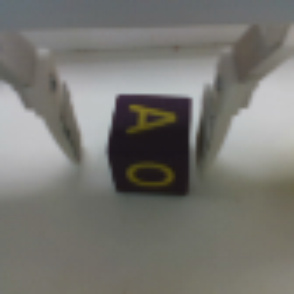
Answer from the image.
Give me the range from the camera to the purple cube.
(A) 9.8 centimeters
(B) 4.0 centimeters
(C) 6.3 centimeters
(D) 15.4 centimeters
(D)
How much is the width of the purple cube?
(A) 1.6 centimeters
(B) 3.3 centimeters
(B)
